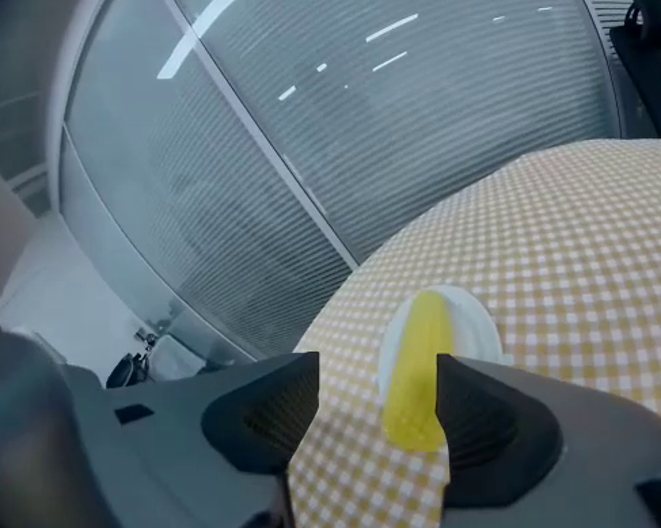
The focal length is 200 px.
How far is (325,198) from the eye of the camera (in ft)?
2.018

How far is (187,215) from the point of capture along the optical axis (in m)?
0.777

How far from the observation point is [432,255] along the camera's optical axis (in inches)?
12.06

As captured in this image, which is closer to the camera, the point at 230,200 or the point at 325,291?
the point at 230,200

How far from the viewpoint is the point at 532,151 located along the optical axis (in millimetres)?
355

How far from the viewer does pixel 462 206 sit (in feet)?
1.156

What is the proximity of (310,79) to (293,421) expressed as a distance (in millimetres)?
647

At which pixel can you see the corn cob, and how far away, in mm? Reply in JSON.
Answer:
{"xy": [414, 378], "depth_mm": 151}

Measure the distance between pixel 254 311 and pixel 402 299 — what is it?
3.038 feet

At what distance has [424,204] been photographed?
0.545 meters

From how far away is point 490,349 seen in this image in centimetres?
13.9

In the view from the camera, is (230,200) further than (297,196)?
Yes

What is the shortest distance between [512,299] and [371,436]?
0.202m

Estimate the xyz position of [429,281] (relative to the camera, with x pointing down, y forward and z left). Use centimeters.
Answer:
(2.7, 26.9, -14.0)

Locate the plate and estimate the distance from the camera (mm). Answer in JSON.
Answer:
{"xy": [475, 321], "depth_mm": 168}

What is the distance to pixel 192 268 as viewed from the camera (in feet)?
3.155

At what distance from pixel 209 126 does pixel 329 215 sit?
19.15 inches

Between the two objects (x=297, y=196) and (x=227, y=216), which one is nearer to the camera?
(x=297, y=196)

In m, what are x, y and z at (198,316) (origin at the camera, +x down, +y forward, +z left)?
(0.333, 1.228, 0.842)
